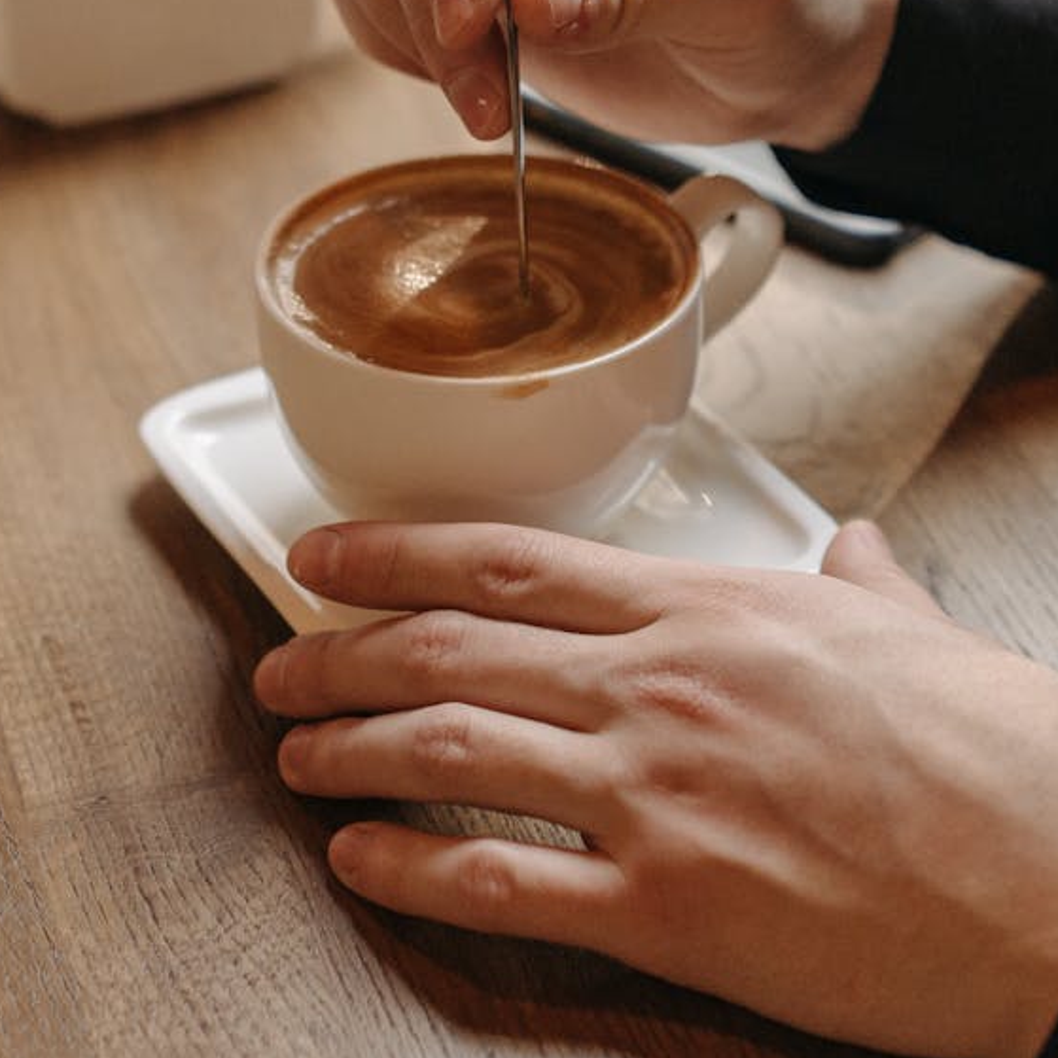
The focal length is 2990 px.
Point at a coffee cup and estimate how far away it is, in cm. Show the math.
Pixel: (491, 354)
Opposite edges: (269, 379), (767, 273)
Apparent size = sqrt((767 - 269)**2 + (379 - 273)**2) = 509 px
Actual size ~ 11.1 cm
Distance from the camera = focal length * actual size / apparent size = 2990 * 11.1 / 509 = 65.2 cm
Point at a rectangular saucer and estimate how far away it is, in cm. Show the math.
Pixel: (281, 496)
Opposite edges: (159, 464), (829, 515)
Apparent size = sqrt((829 - 159)**2 + (515 - 464)**2) = 672 px
Actual size ~ 15.4 cm
Distance from the camera = focal length * actual size / apparent size = 2990 * 15.4 / 672 = 68.5 cm
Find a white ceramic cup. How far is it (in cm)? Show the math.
Pixel: (511, 415)
Opposite edges: (299, 458), (763, 279)
Apparent size = sqrt((763 - 299)**2 + (458 - 279)**2) = 497 px
Actual size ~ 10.5 cm
Distance from the camera = focal length * actual size / apparent size = 2990 * 10.5 / 497 = 63.2 cm
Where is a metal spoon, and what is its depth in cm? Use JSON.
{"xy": [513, 89], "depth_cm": 66.7}
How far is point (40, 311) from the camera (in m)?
0.775
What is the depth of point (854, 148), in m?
0.774
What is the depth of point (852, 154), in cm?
77.5
